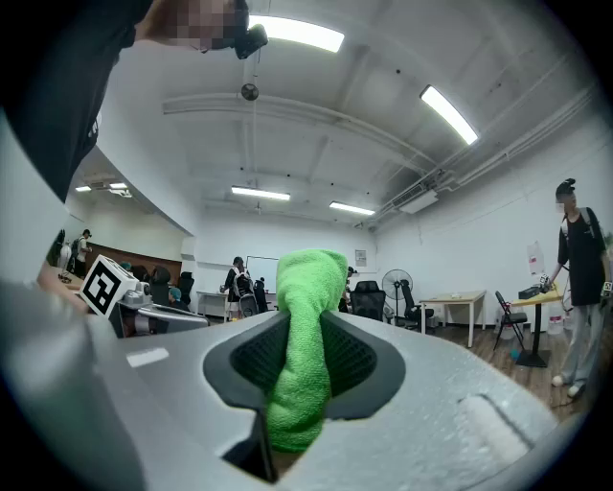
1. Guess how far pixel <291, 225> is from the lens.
4.214 metres.
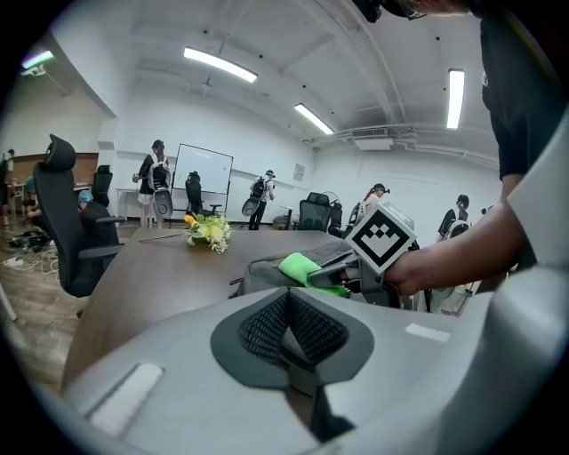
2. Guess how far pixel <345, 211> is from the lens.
3.738 metres.
